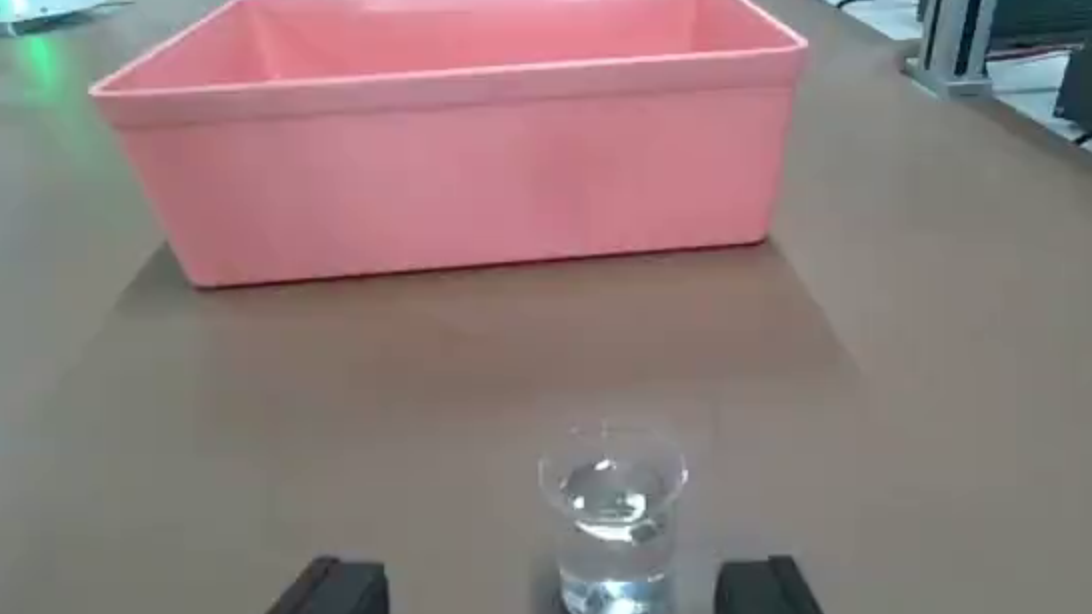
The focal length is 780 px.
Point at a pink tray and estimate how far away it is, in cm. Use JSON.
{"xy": [459, 147], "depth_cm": 35.4}
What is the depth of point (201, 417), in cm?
30.5
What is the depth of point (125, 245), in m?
0.44
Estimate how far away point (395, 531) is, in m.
0.25
